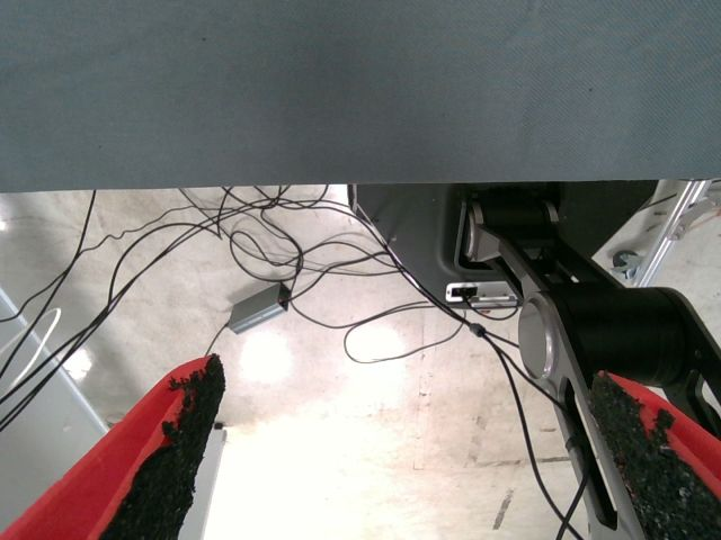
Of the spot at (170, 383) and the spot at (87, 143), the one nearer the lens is the spot at (170, 383).
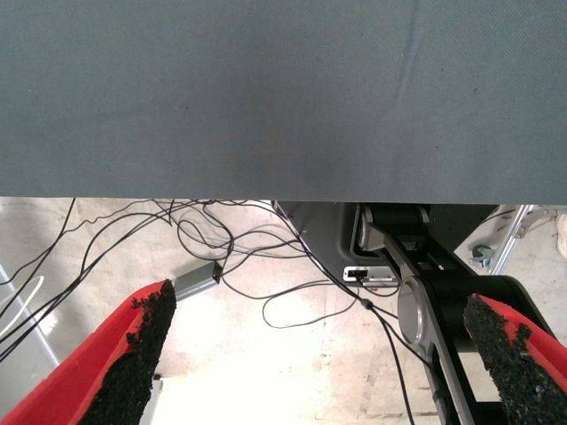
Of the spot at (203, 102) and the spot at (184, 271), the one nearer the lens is the spot at (203, 102).
